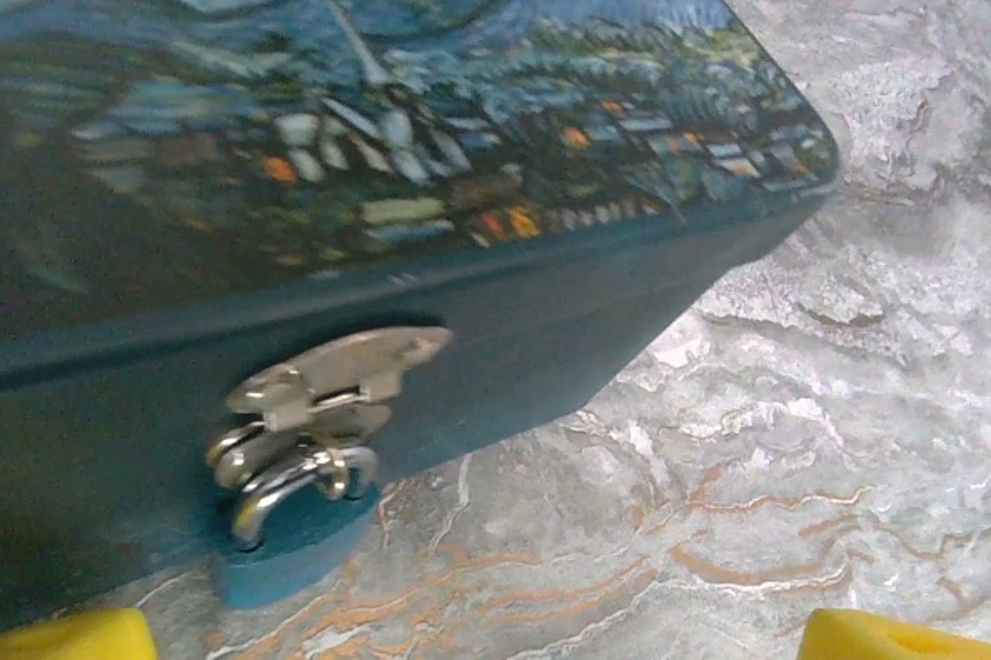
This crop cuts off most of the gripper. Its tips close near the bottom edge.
Please say if the hasp at <332, 380> is on the left or right of the tool.
left

need to line up on the box at <426, 200>, how much each way
(in mm) Roughly is fine.
left: 5, up: 62

To line the tool tip up with the hasp at <332, 380>, do you move up or down in the image?
up

